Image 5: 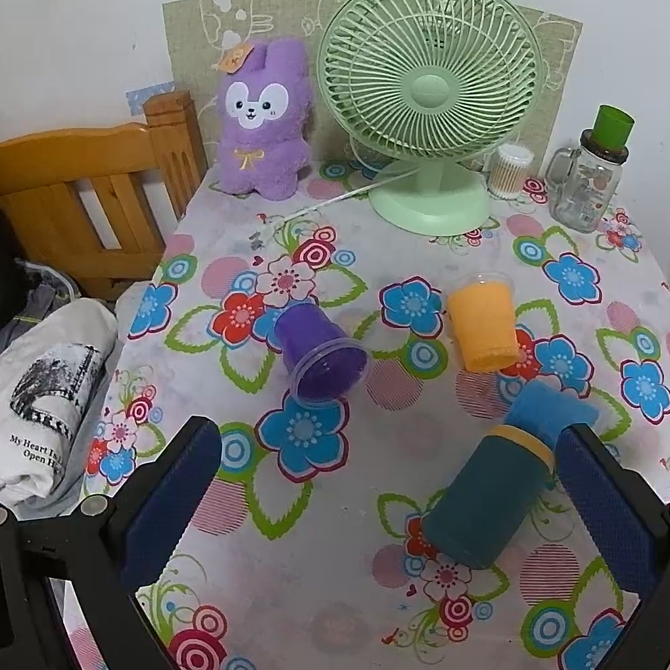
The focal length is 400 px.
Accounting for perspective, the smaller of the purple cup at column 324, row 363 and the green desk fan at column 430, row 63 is the purple cup.
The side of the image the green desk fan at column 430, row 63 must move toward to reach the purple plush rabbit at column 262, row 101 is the left.
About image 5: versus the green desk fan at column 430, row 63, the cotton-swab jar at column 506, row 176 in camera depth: farther
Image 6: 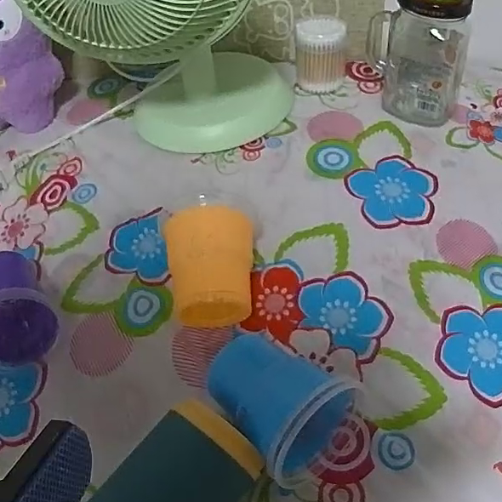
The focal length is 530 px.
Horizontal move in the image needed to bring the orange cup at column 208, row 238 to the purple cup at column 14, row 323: left.
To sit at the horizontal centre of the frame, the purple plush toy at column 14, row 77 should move right.
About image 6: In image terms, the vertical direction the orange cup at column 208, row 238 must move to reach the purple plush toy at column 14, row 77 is up.
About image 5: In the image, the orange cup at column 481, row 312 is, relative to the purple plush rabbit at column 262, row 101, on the right.
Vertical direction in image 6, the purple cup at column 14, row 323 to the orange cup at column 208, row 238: up.
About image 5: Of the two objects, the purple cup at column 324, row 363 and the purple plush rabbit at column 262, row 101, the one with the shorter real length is the purple cup.
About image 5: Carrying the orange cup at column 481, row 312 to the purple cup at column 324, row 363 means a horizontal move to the left in the frame.
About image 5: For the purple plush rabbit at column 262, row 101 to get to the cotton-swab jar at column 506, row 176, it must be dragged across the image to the right.
